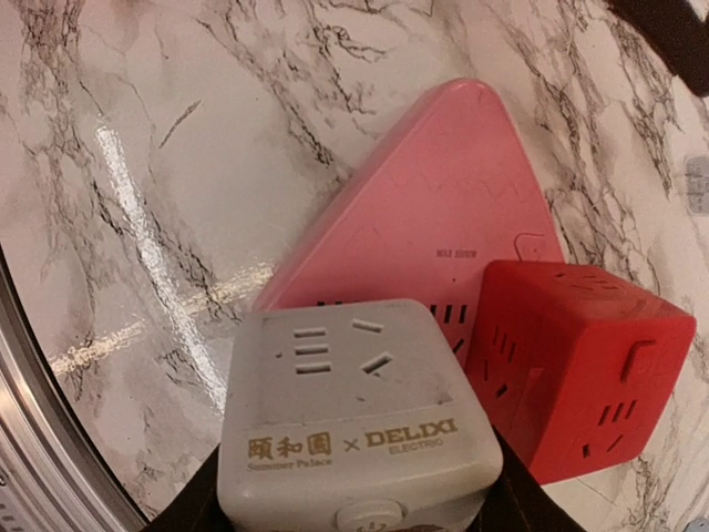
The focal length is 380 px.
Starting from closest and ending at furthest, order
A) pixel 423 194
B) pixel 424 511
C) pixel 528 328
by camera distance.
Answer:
pixel 424 511 < pixel 528 328 < pixel 423 194

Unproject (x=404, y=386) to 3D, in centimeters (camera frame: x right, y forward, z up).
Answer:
(1.2, 7.7, -2.6)

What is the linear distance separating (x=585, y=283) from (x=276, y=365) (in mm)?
103

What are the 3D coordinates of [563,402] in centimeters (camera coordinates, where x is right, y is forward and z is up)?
(5.9, 8.7, -3.8)

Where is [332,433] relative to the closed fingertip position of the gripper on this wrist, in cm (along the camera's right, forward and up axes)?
(-0.3, -2.7, 2.0)

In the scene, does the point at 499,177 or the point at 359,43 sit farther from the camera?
the point at 359,43

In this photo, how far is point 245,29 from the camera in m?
0.154

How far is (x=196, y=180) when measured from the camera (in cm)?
15.8

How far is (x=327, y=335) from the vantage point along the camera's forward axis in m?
0.092

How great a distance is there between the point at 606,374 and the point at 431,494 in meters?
0.063

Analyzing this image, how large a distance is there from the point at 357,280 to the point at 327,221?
0.082 feet

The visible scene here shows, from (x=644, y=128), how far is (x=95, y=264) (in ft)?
1.061

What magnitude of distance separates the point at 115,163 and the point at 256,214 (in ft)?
0.242

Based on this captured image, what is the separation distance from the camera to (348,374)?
0.080 meters

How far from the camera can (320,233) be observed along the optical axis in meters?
0.133

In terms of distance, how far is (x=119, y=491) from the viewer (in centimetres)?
16.7

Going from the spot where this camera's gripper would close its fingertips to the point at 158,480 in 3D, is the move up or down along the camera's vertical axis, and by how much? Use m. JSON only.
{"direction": "down", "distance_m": 0.066}

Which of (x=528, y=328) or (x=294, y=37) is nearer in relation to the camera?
(x=528, y=328)

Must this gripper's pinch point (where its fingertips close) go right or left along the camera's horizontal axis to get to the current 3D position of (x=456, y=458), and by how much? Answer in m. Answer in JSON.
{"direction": "right", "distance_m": 0.019}

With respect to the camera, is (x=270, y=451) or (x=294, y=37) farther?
(x=294, y=37)

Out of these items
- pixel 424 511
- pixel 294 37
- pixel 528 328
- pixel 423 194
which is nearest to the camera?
pixel 424 511

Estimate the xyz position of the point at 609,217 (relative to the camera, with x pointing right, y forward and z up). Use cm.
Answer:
(15.3, 18.4, 2.6)

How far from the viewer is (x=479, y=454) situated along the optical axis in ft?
0.202

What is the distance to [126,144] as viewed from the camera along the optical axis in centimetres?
15.3

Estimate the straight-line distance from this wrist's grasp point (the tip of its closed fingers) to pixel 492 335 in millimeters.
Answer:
66

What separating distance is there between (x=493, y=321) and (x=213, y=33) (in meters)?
0.175

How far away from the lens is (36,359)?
0.509 ft
